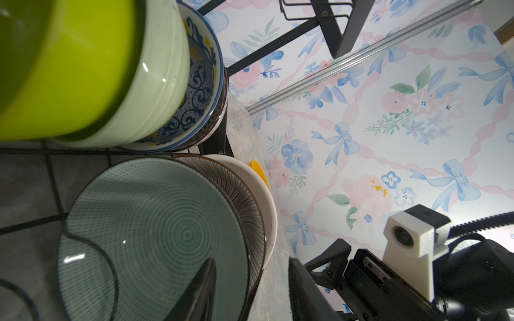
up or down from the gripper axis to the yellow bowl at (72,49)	Up
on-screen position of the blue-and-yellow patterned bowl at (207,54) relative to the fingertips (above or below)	Above
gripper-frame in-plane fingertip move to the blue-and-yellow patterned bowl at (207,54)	Left by 3.7 cm, up by 9.6 cm
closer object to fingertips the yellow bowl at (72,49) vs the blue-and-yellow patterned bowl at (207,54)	The yellow bowl
